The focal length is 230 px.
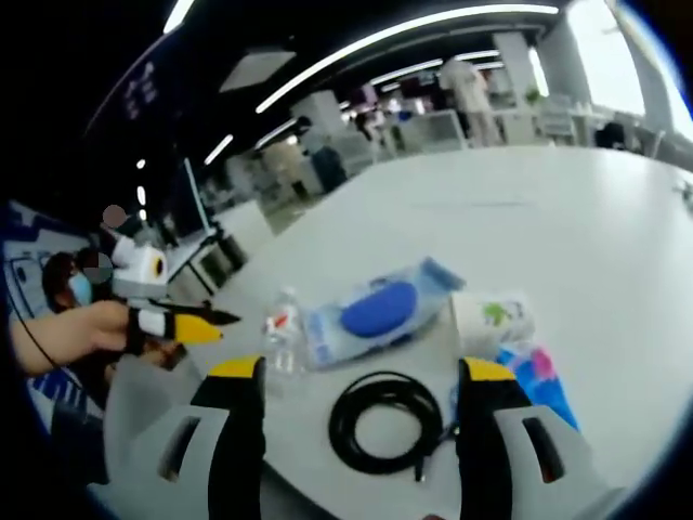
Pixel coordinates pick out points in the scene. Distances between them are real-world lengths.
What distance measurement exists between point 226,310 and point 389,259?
0.39 meters

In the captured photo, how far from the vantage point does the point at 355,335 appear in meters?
0.29

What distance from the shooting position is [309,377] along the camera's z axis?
259mm

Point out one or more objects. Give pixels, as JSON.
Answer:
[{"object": "cable coil", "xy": [386, 420]}]

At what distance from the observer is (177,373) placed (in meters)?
0.33

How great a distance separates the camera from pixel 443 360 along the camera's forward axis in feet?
0.71

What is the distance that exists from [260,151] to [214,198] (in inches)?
60.63

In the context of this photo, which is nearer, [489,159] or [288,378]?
[288,378]

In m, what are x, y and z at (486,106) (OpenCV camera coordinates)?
(1.395, -1.669, 1.797)

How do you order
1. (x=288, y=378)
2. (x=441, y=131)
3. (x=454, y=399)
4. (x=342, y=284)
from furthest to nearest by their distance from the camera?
(x=441, y=131) > (x=342, y=284) > (x=288, y=378) > (x=454, y=399)

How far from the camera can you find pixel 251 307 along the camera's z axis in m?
0.44

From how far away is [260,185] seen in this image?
4795mm

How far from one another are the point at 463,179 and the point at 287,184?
15.811ft

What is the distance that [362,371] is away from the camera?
24.5 cm

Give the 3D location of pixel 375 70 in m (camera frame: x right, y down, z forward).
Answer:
(0.357, -4.002, 3.640)

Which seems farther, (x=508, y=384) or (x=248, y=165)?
(x=248, y=165)

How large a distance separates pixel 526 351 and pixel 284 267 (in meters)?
0.51

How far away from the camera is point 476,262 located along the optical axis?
0.32 m
